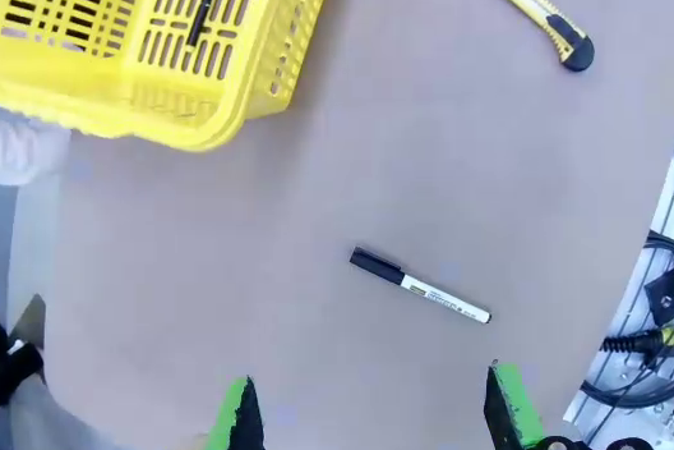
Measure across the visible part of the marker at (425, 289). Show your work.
True size ≈ 13.8 cm
Opposite edges: (352, 254), (489, 320)
Apparent size = sqrt((489 - 352)^2 + (320 - 254)^2) = 152 px
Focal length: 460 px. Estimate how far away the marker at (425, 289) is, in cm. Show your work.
Distance from the camera = focal length * true size / apparent size = 460 * 13.8 / 152 = 41.8 cm
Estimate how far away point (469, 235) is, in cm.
39.8
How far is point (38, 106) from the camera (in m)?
0.227
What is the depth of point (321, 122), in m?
0.398
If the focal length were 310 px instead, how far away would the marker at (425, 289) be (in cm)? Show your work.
Distance from the camera = focal length * true size / apparent size = 310 * 13.8 / 152 = 28.1 cm
